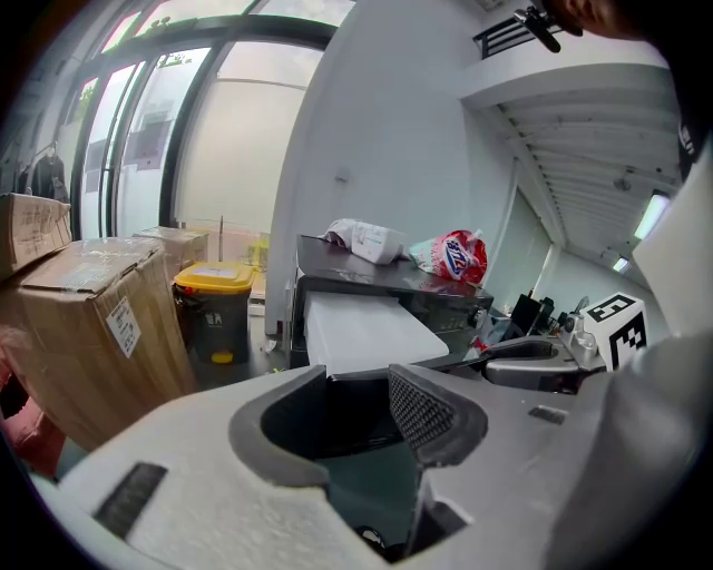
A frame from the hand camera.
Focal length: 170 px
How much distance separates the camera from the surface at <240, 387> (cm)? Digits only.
7.0
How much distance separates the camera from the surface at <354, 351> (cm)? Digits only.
15.5
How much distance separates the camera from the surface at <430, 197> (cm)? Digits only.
119.3
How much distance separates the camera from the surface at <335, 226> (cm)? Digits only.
53.9
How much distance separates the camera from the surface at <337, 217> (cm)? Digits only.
103.9
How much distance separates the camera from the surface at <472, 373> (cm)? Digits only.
14.5
